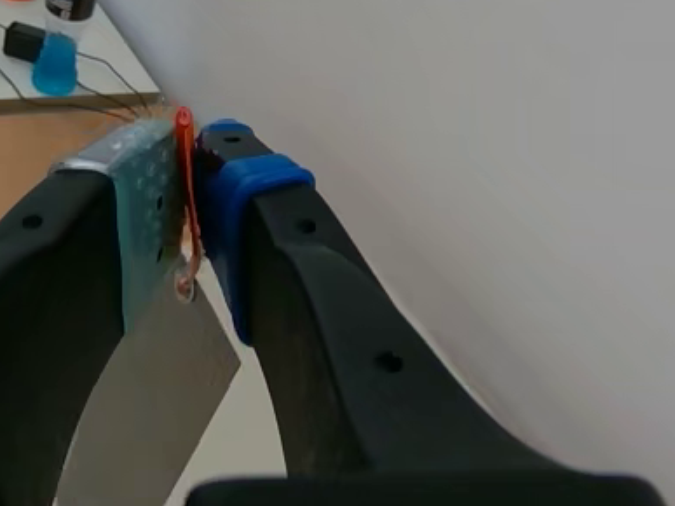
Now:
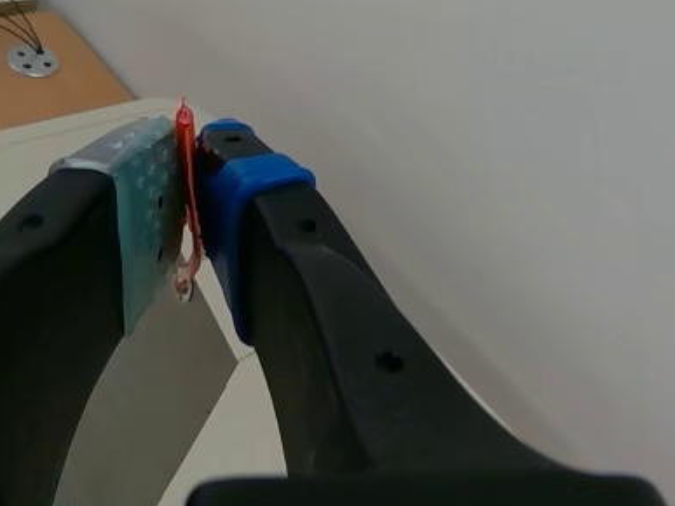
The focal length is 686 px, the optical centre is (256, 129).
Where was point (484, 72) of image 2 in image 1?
[657, 236]
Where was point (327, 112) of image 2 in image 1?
[466, 250]
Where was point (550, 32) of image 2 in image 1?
out of view
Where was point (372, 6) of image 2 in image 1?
[530, 150]
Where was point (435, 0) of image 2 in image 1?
[605, 154]
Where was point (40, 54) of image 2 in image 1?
hidden
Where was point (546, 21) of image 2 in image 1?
out of view
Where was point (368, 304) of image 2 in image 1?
on the gripper
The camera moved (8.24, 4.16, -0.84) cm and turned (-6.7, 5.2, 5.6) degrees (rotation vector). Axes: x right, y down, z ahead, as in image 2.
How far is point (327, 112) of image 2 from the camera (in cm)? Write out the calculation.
In image 1: (466, 250)
Lens distortion: small
With the camera's turn undone = (466, 250) rotated by (6.7, -5.2, -5.6) degrees = (404, 150)
Shift in x = 404 - 327 = 77 px
Pixels from centre = 404 - 256 = 148 px
Depth = (focal length * move right - pixels from centre * move ahead) / shift = (686 * 8.24 - 148 * (-0.84)) / 77 = (5652.64 - (-124.32)) / 77 = 5776.96 / 77 = 75.0 cm
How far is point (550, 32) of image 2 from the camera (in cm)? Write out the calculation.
In image 1: out of view, so can't triangulate
Depth by eye ≈ 54.7 cm
